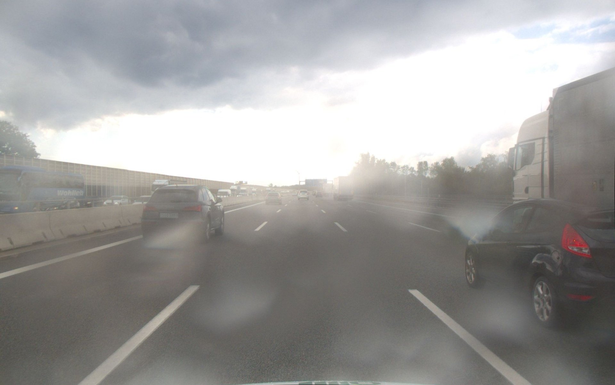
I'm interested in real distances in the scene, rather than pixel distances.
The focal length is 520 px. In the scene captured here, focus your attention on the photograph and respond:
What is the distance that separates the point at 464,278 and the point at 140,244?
9291mm

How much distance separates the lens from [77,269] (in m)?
9.99

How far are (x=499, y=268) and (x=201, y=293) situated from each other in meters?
4.29

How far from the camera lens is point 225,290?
8012mm

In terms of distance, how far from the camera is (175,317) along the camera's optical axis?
6.30 meters

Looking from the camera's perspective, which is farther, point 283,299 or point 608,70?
point 608,70

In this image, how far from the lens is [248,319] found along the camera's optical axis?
6184 millimetres

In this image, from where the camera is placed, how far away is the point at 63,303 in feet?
22.9

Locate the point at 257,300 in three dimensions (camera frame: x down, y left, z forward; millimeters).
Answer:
(1471, 764, 7200)

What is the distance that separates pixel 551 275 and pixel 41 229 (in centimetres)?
1308

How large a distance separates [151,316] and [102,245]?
28.8ft

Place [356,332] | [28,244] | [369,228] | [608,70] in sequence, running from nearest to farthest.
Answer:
[356,332] → [608,70] → [28,244] → [369,228]

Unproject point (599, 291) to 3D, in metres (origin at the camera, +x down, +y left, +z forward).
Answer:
(0.92, -2.74, 4.93)

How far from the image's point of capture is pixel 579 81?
12155 mm

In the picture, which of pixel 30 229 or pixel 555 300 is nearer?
pixel 555 300

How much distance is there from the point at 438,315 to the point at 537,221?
5.54 ft

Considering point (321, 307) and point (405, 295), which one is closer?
point (321, 307)

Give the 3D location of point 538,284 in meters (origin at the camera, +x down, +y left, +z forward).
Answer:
(1.09, -2.71, 6.20)

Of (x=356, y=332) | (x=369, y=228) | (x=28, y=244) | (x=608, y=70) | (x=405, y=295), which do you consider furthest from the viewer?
(x=369, y=228)

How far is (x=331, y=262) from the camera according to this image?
11082mm

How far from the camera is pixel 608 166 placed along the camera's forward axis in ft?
36.3

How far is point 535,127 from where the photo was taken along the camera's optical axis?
14.6 metres

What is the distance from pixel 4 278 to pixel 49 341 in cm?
460
